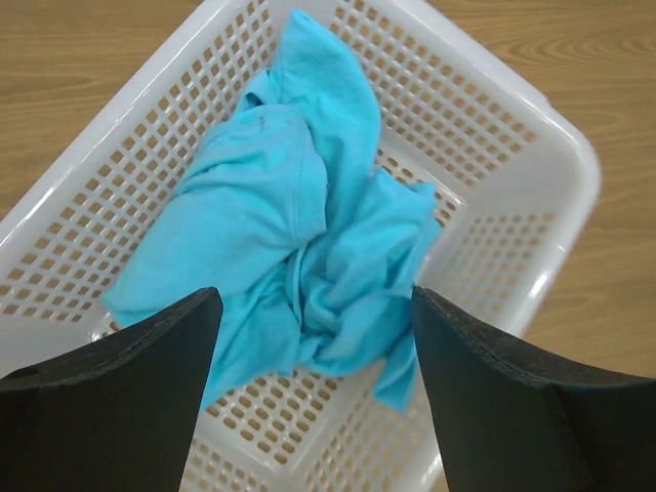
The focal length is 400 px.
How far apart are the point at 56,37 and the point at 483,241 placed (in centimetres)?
37.8

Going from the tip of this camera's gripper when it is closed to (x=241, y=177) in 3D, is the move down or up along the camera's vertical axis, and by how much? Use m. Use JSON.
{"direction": "up", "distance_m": 0.061}

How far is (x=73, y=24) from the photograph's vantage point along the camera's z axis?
1.067 ft

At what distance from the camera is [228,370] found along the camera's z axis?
0.288m

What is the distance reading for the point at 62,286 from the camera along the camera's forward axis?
25.1cm

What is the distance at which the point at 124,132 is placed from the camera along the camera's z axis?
22.2cm

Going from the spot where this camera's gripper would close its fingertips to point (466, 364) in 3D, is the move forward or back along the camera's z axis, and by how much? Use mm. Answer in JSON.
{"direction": "back", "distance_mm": 59}

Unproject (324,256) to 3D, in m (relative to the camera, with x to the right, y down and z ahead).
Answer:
(-0.005, 0.004, 0.284)

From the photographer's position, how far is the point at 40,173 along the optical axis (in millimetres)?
308

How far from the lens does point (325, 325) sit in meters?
0.279

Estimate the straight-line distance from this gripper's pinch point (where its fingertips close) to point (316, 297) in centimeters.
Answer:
12.5

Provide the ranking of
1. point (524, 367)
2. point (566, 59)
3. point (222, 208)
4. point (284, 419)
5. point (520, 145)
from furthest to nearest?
point (566, 59)
point (284, 419)
point (520, 145)
point (222, 208)
point (524, 367)

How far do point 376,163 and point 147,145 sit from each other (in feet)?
0.599

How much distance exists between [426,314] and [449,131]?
0.227 metres

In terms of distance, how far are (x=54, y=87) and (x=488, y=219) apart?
361 millimetres

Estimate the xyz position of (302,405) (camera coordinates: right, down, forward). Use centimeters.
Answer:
(-2.2, 12.0, 31.3)

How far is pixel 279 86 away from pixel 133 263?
0.160 m

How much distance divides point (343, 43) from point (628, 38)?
0.326 meters

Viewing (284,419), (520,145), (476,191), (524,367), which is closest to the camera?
(524,367)

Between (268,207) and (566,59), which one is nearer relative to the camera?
(268,207)

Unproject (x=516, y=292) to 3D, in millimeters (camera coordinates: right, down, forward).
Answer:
(114, 25, 246)

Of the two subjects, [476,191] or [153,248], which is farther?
[476,191]

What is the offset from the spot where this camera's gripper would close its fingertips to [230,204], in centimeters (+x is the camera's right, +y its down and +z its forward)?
(-5.6, -4.5, 9.8)

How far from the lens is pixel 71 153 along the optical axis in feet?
0.687

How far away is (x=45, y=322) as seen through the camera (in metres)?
0.255

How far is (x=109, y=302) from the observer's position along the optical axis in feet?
0.908
